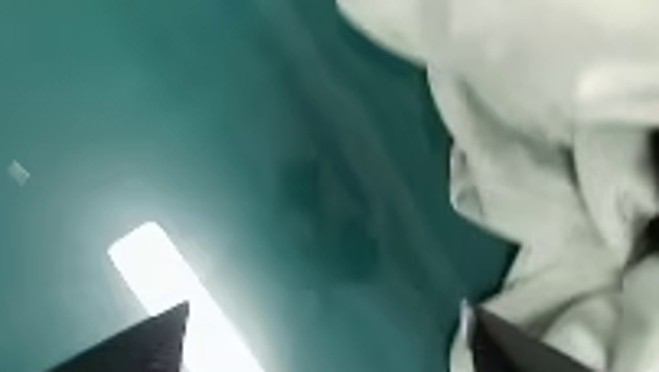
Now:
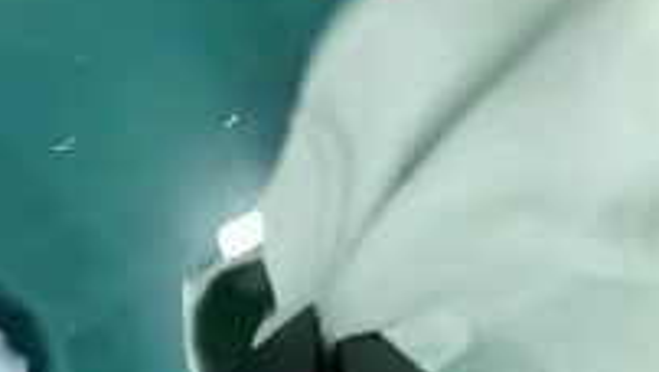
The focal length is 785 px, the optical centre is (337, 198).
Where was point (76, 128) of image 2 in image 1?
out of view
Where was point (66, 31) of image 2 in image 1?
out of view
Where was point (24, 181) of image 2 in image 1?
out of view
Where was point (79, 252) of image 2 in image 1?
out of view
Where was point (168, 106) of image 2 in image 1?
out of view
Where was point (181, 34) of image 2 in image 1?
out of view
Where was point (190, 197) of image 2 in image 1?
out of view
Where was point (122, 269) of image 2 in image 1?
out of view
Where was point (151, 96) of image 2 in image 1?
out of view
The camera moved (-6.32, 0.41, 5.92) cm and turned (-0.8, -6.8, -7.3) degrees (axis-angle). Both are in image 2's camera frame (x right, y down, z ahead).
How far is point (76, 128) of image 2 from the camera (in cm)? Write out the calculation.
In image 1: out of view, so can't triangulate
Depth ≈ 35.1 cm
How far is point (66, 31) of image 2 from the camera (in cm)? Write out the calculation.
In image 1: out of view, so can't triangulate
Depth ≈ 35.4 cm
